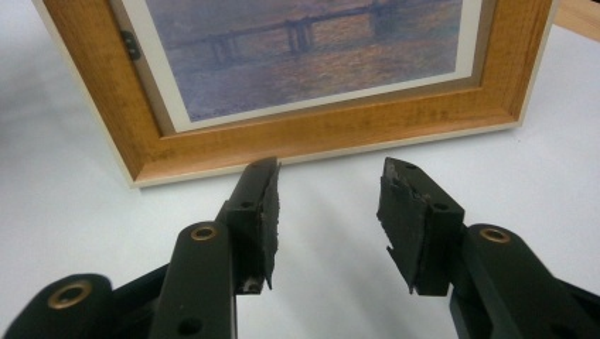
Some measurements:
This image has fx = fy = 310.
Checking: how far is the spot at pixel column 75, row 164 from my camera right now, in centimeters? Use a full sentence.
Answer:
In camera coordinates, the spot at pixel column 75, row 164 has a depth of 21 centimeters.
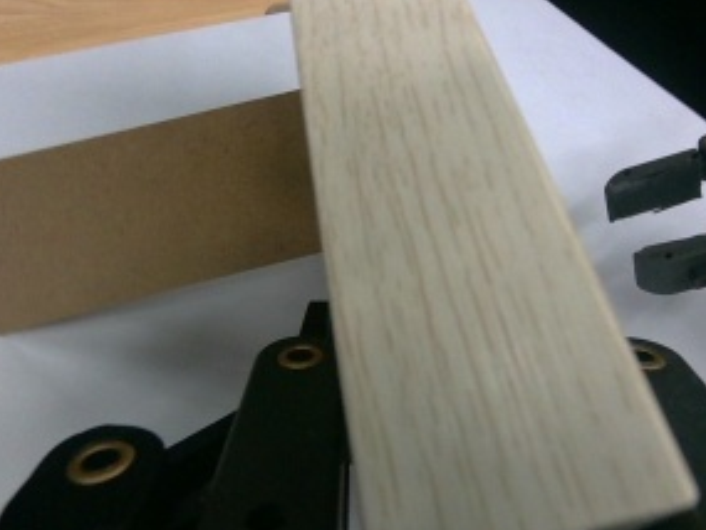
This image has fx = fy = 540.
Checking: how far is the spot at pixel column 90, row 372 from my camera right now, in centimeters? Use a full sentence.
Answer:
In camera coordinates, the spot at pixel column 90, row 372 has a depth of 21 centimeters.
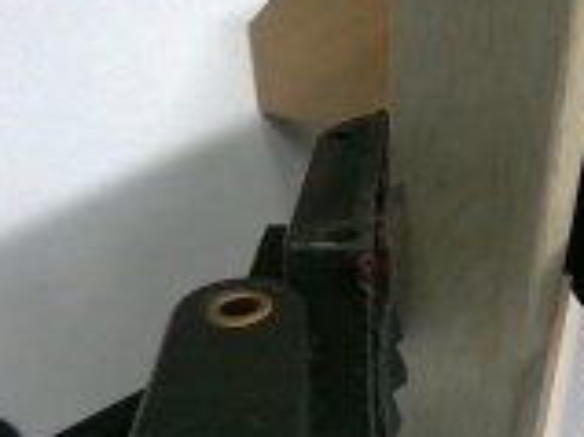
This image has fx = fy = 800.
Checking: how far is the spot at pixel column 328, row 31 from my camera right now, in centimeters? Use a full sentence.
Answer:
In camera coordinates, the spot at pixel column 328, row 31 has a depth of 27 centimeters.
